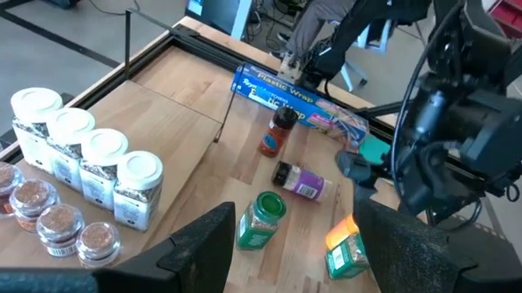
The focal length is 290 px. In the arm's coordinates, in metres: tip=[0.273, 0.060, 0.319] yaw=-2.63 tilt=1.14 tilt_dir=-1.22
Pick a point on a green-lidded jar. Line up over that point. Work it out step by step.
Green-lidded jar: pixel (264, 212)
Where the gripper would land: below the image
Error right in the image ≈ 0.061 m
Error up in the image ≈ 0.156 m
Image right, in the arm's axes = (cos(yaw), sin(yaw)) = (cos(-2.63), sin(-2.63)) = (-0.872, -0.490)
Image up, in the arm's axes = (-sin(yaw), cos(yaw)) = (0.490, -0.872)
Move = error right × image right + error up × image up = 0.061 × (-0.872, -0.490) + 0.156 × (0.490, -0.872) = (0.023, -0.166) m
New position = tip + move = (0.273, 0.060) + (0.023, -0.166) = (0.296, -0.106) m
Distance to move = √(0.023² + (-0.166)²) = 0.168 m
Already lined up (within 0.02 m)? 0.168 ≥ 0.02, so no
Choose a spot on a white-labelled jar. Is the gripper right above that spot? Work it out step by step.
White-labelled jar: pixel (71, 123)
Where the gripper would land: below the image
Error right in the image ≈ -0.177 m
Error up in the image ≈ 0.181 m
Image right, in the arm's axes = (cos(yaw), sin(yaw)) = (cos(-2.63), sin(-2.63)) = (-0.872, -0.490)
Image up, in the arm's axes = (-sin(yaw), cos(yaw)) = (0.490, -0.872)
Move = error right × image right + error up × image up = -0.177 × (-0.872, -0.490) + 0.181 × (0.490, -0.872) = (0.243, -0.071) m
New position = tip + move = (0.273, 0.060) + (0.243, -0.071) = (0.516, -0.011) m
Distance to move = √(0.243² + (-0.071)²) = 0.253 m
Lined up (within 0.02 m)? 0.253 ≥ 0.02, so no
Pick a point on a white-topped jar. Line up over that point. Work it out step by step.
White-topped jar: pixel (36, 102)
Where the gripper would land: below the image
Error right in the image ≈ -0.221 m
Error up in the image ≈ 0.200 m
Image right, in the arm's axes = (cos(yaw), sin(yaw)) = (cos(-2.63), sin(-2.63)) = (-0.872, -0.490)
Image up, in the arm's axes = (-sin(yaw), cos(yaw)) = (0.490, -0.872)
Move = error right × image right + error up × image up = -0.221 × (-0.872, -0.490) + 0.200 × (0.490, -0.872) = (0.291, -0.066) m
New position = tip + move = (0.273, 0.060) + (0.291, -0.066) = (0.564, -0.006) m
Distance to move = √(0.291² + (-0.066)²) = 0.298 m
Already lined up (within 0.02 m)? 0.298 ≥ 0.02, so no
